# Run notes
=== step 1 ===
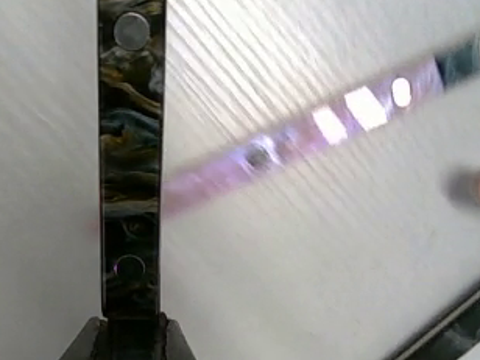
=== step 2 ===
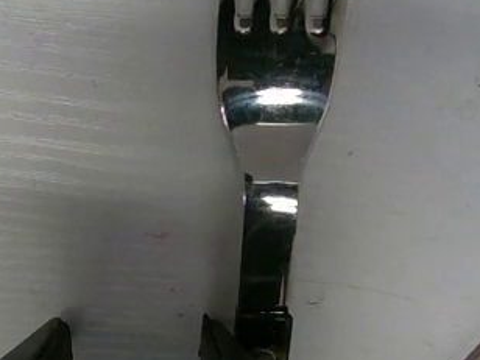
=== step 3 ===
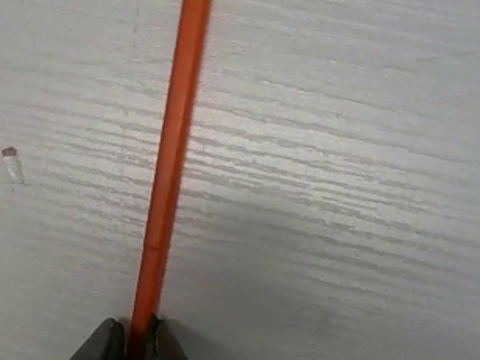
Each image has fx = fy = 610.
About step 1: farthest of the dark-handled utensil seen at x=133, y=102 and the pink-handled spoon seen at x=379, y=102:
pink-handled spoon
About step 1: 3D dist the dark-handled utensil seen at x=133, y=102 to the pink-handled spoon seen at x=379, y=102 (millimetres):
114
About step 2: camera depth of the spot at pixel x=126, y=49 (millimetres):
124
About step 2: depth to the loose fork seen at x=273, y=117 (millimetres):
130
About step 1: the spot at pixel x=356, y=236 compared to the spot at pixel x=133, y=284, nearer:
spot at pixel x=133, y=284
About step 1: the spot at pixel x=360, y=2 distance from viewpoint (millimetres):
202
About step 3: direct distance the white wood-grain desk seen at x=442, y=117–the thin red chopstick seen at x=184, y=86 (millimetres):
60
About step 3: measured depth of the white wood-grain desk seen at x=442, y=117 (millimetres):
151
